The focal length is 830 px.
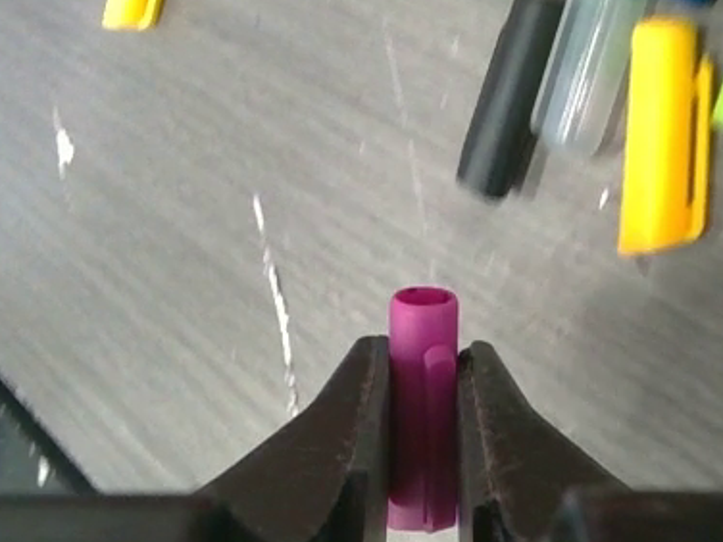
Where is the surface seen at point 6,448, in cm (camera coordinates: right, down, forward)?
(-13.3, 6.7, 32.8)

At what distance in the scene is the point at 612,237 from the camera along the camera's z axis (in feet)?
0.523

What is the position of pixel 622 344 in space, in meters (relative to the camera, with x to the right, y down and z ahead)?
(0.052, 0.015, 0.160)

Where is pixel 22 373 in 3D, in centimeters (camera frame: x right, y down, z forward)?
(-12.5, 3.8, 32.2)

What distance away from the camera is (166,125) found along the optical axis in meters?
0.251

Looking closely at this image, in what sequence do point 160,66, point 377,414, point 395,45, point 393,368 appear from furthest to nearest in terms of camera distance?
point 160,66
point 395,45
point 393,368
point 377,414

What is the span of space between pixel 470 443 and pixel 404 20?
4.79 inches

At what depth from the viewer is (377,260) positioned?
0.658 ft

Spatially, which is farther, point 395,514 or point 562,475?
point 395,514

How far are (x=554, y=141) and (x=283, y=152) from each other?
84mm

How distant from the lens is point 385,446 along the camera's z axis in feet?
0.377

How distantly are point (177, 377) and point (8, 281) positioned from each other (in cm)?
10.5

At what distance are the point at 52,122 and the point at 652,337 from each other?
220 mm

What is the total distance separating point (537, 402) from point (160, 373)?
0.133 m

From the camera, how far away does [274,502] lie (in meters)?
0.078

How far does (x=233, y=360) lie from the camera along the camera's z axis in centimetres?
24.0

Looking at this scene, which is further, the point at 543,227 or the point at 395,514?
the point at 543,227

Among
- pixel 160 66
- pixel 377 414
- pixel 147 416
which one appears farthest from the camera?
pixel 147 416

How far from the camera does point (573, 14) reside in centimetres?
15.4

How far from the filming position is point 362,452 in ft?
0.305

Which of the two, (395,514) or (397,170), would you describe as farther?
(397,170)

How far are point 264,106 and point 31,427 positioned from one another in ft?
0.565

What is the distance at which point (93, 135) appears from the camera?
0.908 feet
